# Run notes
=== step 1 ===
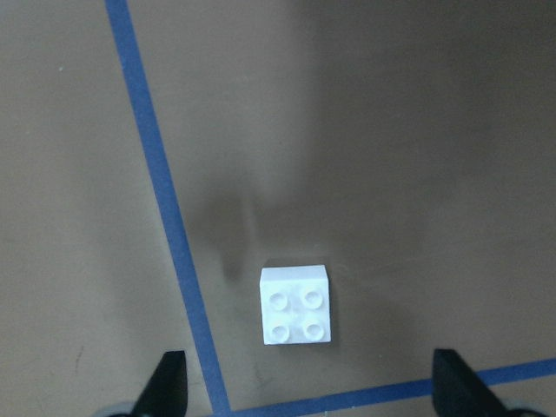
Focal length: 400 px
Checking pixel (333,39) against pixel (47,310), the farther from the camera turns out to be pixel (47,310).
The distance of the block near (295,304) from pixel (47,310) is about 13 centimeters.
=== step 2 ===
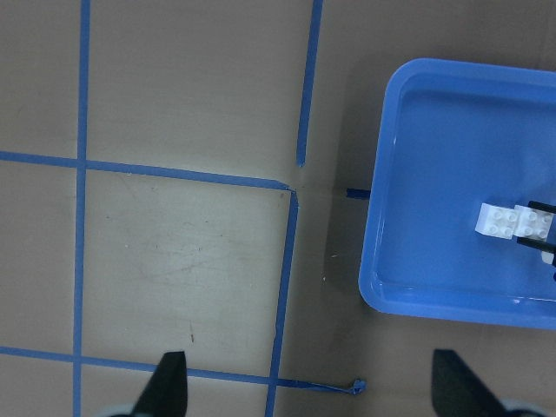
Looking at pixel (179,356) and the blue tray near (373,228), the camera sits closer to pixel (179,356).
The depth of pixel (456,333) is 47 centimeters.
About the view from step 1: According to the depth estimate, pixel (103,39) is 18 centimeters from the camera.
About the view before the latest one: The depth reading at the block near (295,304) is 19 centimeters.
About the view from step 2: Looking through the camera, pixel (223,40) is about 42 centimeters away.
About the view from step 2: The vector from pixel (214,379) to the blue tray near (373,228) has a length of 27 centimeters.
